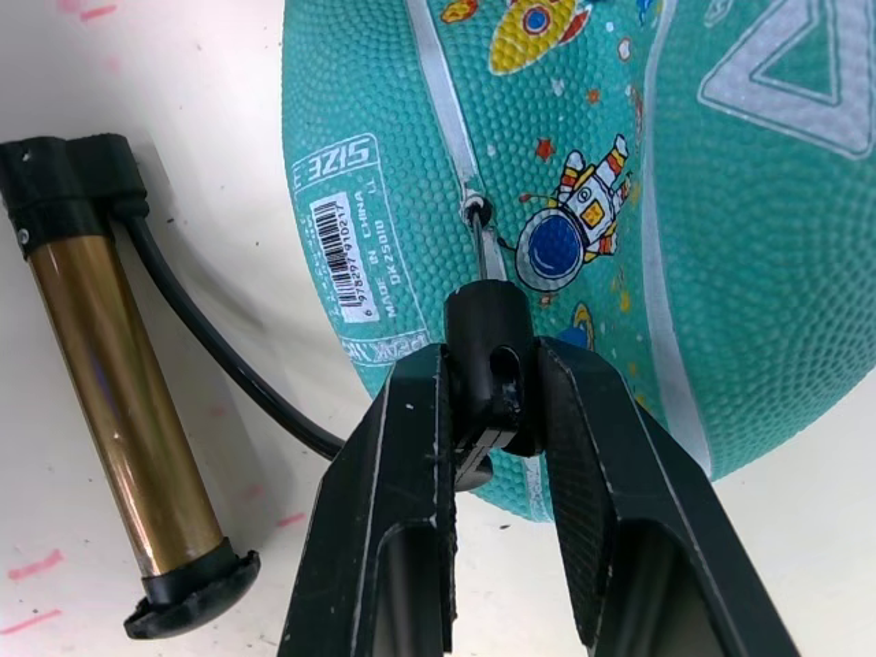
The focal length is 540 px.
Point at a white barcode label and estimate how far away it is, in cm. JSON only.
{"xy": [333, 219], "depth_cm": 13.1}
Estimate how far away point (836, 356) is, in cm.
9.7
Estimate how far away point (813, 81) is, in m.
0.085
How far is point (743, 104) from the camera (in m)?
0.091
